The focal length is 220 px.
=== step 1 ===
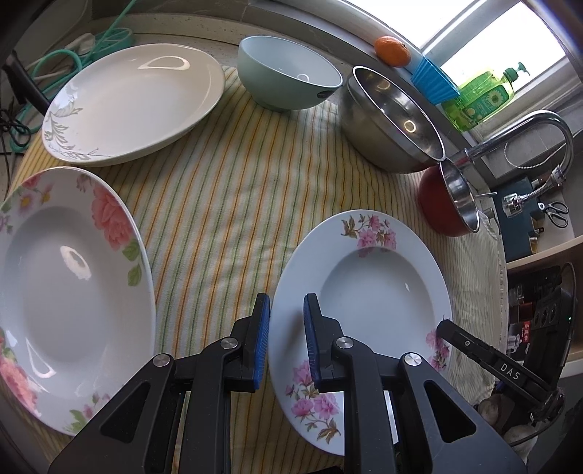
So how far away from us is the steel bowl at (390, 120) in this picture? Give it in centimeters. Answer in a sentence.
The steel bowl at (390, 120) sits 15.9 centimeters from the camera.
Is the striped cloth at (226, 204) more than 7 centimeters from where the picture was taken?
yes
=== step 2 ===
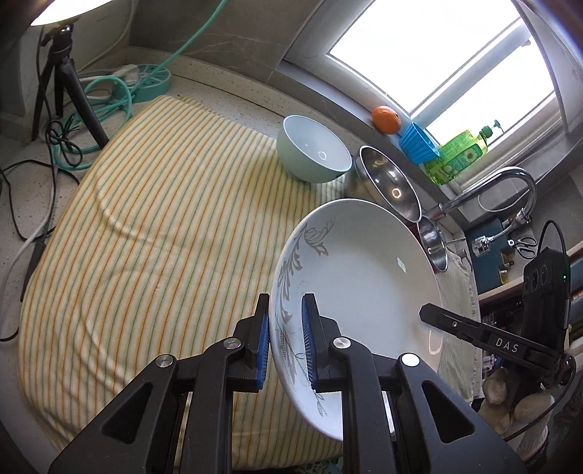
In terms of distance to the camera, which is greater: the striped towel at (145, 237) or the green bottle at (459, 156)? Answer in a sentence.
Of the two, the striped towel at (145, 237) and the green bottle at (459, 156), the farther is the green bottle.
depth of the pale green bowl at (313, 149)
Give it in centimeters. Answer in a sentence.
The camera sees the pale green bowl at (313, 149) at a depth of 31.0 centimeters.
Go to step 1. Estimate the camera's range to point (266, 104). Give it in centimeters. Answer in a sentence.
The camera's distance to point (266, 104) comes out to 19.6 centimeters.
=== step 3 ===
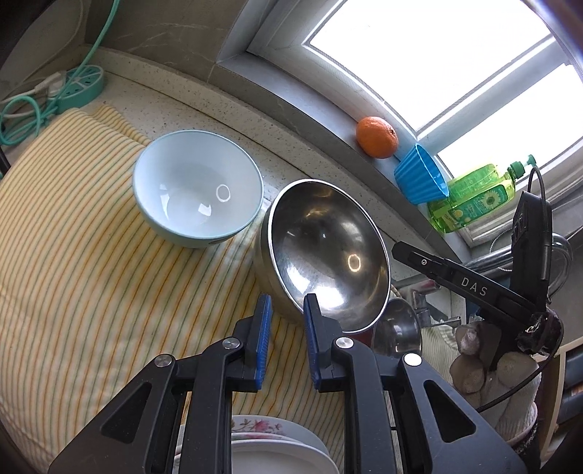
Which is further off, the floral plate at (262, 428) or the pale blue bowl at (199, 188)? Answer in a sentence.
Of the pair the floral plate at (262, 428) and the pale blue bowl at (199, 188), the one farther out is the pale blue bowl.
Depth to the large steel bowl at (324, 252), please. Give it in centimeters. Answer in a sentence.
The image puts the large steel bowl at (324, 252) at a depth of 22.8 centimeters.
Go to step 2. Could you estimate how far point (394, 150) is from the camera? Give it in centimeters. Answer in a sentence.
The camera sees point (394, 150) at a depth of 46.6 centimeters.
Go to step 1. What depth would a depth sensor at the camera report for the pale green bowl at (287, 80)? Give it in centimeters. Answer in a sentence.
From the lens, the pale green bowl at (287, 80) is about 14.7 centimeters away.
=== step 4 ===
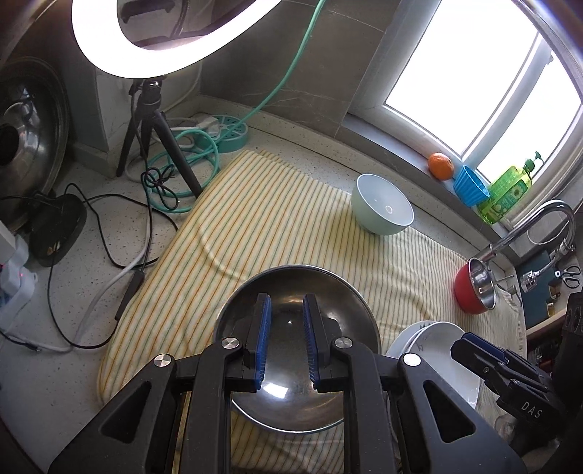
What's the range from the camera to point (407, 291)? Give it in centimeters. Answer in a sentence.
The distance between the lens and point (407, 291) is 30.1 centimeters.
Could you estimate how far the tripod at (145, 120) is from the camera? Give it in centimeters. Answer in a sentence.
The image puts the tripod at (145, 120) at a depth of 21.1 centimeters.
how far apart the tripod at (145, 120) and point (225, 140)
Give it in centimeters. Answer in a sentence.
The estimated distance from point (225, 140) to the tripod at (145, 120) is 18.8 centimeters.
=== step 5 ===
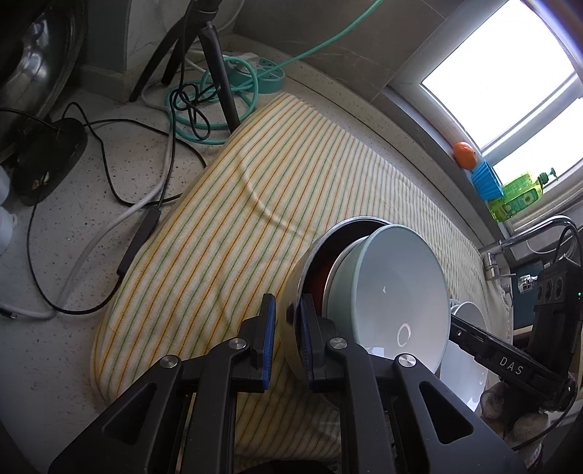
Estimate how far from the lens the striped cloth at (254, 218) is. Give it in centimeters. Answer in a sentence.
From the lens, the striped cloth at (254, 218) is about 20.1 centimeters away.
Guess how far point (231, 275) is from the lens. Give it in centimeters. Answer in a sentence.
Point (231, 275) sits 17.3 centimeters from the camera.
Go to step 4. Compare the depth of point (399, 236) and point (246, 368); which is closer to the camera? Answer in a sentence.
From the camera's viewpoint, the closer of point (399, 236) and point (246, 368) is point (246, 368).
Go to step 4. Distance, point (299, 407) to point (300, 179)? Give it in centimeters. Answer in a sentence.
Taking depth into account, point (299, 407) and point (300, 179) are 33.0 centimeters apart.
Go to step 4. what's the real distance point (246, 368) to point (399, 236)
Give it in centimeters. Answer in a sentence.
Between point (246, 368) and point (399, 236), the distance is 37.1 centimeters.
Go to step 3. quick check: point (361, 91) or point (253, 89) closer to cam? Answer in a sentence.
Comparing point (361, 91) with point (253, 89), the nearer to the camera is point (253, 89).
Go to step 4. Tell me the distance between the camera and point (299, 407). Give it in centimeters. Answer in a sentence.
Point (299, 407) is at a depth of 15.5 centimeters.
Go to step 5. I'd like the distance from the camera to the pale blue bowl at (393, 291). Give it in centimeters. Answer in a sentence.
The camera sees the pale blue bowl at (393, 291) at a depth of 13.8 centimeters.
